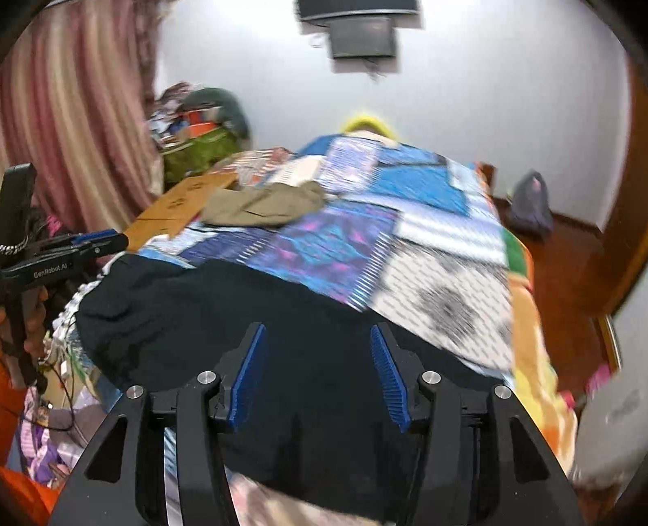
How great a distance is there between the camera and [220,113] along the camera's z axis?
1.465 metres

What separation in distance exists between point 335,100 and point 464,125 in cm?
85.3

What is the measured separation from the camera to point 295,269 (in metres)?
0.365

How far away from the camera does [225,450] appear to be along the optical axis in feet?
0.479

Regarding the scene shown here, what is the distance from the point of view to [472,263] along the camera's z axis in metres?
0.396

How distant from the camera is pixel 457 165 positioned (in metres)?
0.651

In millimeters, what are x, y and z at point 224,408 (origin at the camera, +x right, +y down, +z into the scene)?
(-29, 43, 62)

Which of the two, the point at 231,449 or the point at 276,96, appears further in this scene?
the point at 276,96

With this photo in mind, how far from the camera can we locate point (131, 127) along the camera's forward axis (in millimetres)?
1224

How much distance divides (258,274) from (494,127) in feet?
5.563

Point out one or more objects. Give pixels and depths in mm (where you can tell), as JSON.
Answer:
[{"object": "pink curtain", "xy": [72, 111]}, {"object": "black pants", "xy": [181, 315], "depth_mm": 285}]

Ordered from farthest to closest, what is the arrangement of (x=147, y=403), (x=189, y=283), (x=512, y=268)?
1. (x=512, y=268)
2. (x=189, y=283)
3. (x=147, y=403)

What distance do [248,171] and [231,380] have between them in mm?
1148

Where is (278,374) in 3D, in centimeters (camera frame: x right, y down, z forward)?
(-4.1, 10.1, 21.1)

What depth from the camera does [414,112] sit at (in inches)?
51.67

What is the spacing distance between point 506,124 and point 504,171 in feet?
1.106

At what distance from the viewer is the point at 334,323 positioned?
0.253 m
